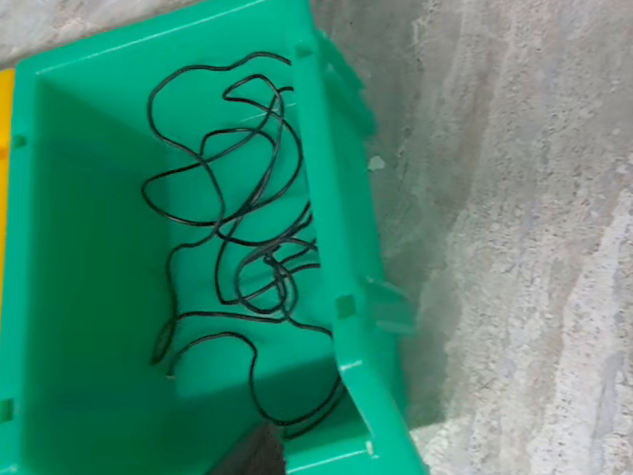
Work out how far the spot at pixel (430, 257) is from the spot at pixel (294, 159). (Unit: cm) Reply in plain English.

Measured in 3D, the distance from the spot at pixel (430, 257) to the spot at pixel (294, 159) is 8.2 cm.

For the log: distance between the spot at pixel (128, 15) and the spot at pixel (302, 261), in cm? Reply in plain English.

The straight-line distance between the spot at pixel (128, 15) and the spot at pixel (302, 261) is 18.7 cm.

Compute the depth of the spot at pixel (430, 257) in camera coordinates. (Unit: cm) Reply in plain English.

The distance from the camera to the spot at pixel (430, 257) comes out to 25.6 cm.

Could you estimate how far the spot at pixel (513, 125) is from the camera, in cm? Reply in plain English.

The distance from the camera to the spot at pixel (513, 125) comes out to 25.0 cm.

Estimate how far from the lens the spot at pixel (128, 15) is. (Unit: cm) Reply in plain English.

Looking through the camera, the spot at pixel (128, 15) is about 35.8 cm away.

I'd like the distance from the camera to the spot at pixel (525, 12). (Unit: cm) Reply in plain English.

The camera is separated from the spot at pixel (525, 12) by 25.7 cm.

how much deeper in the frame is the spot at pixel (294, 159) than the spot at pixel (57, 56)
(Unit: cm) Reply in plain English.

The extra depth of the spot at pixel (294, 159) over the spot at pixel (57, 56) is 3.8 cm.

